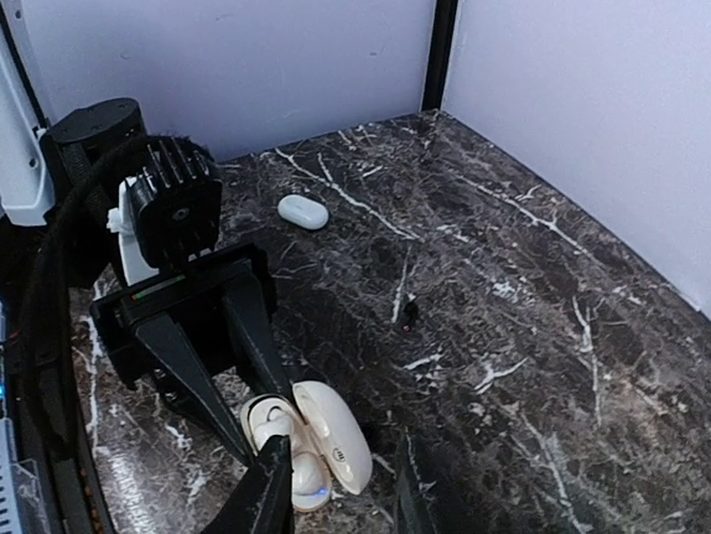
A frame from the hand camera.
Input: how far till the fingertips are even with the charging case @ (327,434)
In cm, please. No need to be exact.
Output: ~4 cm
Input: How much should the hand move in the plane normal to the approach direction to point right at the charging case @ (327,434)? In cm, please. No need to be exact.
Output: 1 cm to the left, 5 cm down
